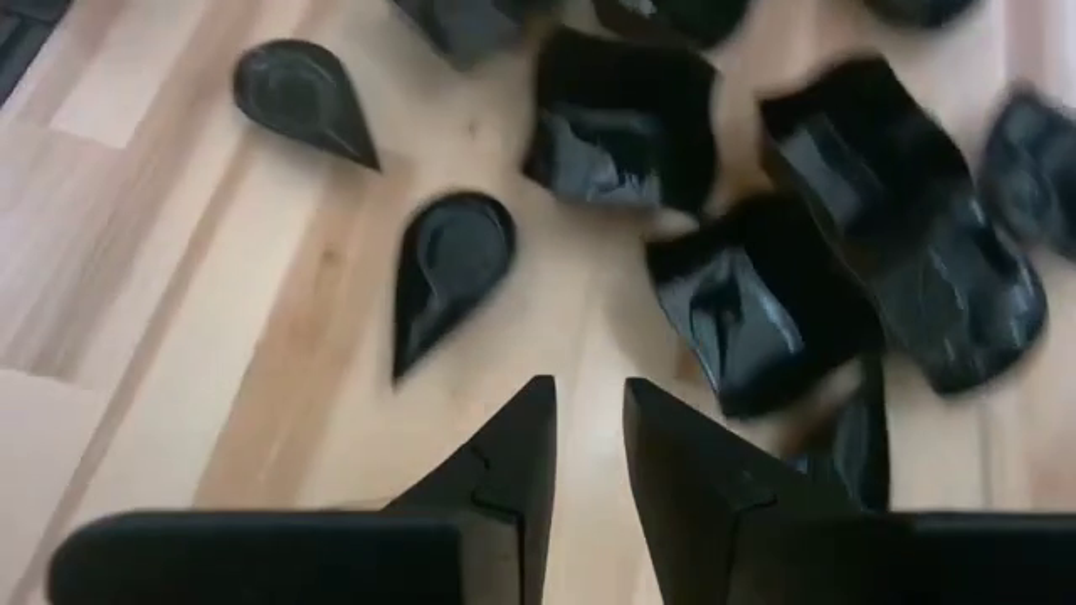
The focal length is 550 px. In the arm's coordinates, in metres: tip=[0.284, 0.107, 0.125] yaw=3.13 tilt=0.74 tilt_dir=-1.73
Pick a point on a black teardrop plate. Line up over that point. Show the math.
Black teardrop plate: at (293, 89)
Where the gripper would land: (519, 460)
Offset right in the image ≈ -0.108 m
Offset up in the image ≈ 0.155 m
Image right, in the arm's axes = (cos(yaw), sin(yaw)) = (cos(3.13), sin(3.13)) = (-1.000, 0.012)
Image up, in the arm's axes = (-sin(yaw), cos(yaw)) = (-0.012, -1.000)
Move = offset right · image right + offset up · image up = -0.108 · (-1.000, 0.012) + 0.155 · (-0.012, -1.000) = (0.106, -0.156) m
Target = tip + move = (0.284, 0.107) + (0.106, -0.156) = (0.390, -0.049) m
Distance to move = √(0.106² + (-0.156)²) = 0.189 m
Lined up to begin with (within 0.02 m)? 0.189 ≥ 0.02, so no
